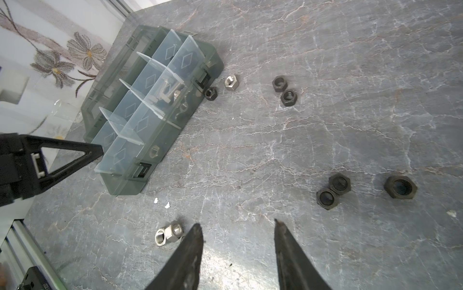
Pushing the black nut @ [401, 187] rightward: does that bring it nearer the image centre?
no
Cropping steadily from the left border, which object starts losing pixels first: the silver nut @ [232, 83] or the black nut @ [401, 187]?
the silver nut
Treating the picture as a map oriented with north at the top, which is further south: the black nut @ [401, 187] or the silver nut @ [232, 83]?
the black nut
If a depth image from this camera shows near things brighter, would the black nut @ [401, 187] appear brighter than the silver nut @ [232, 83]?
yes
